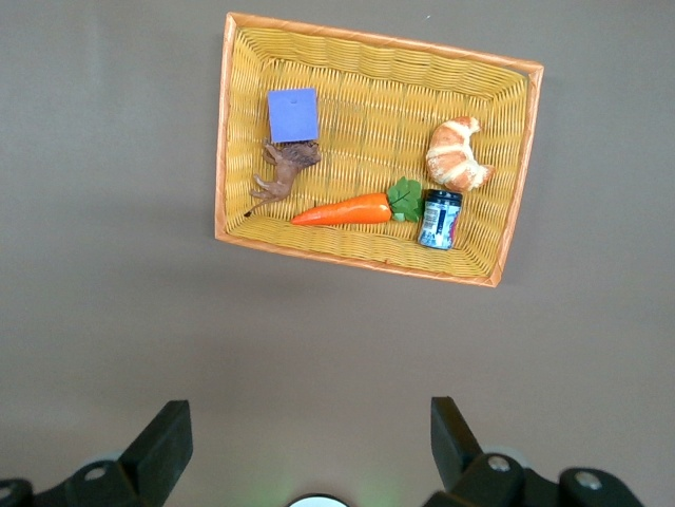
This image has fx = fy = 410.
What's the depth to point (437, 406)?
Answer: 14.1 cm.
Roughly how far is point (235, 149) from point (108, 106) in the actual scene?
Answer: 20.6 cm.
which one closer to camera, point (104, 317) or point (235, 149)?
Answer: Point (235, 149).
